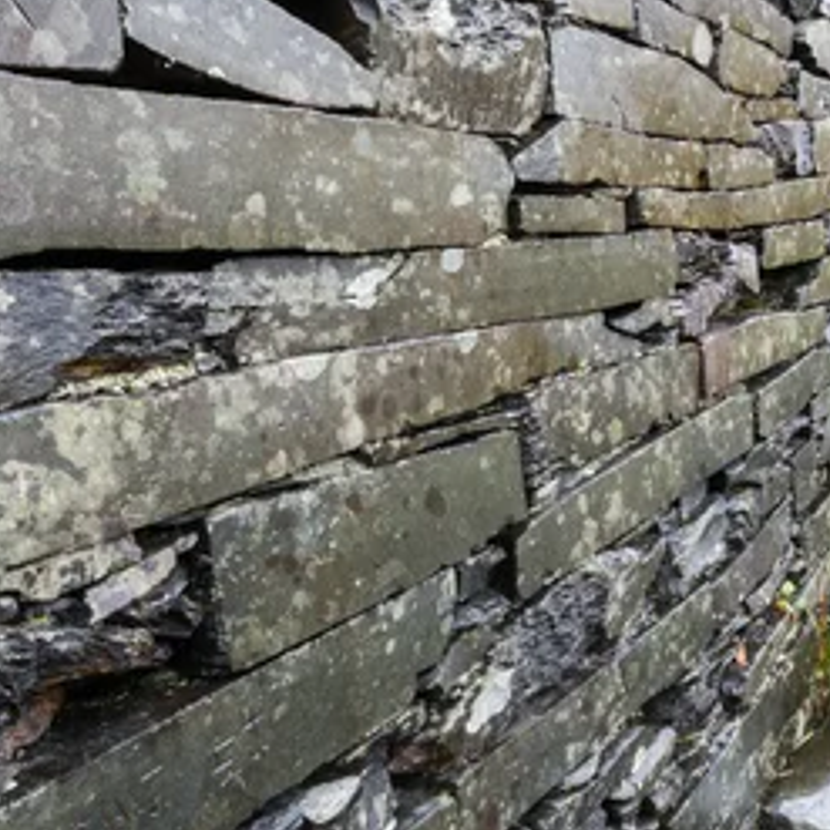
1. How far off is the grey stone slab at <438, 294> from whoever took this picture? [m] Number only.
1.666
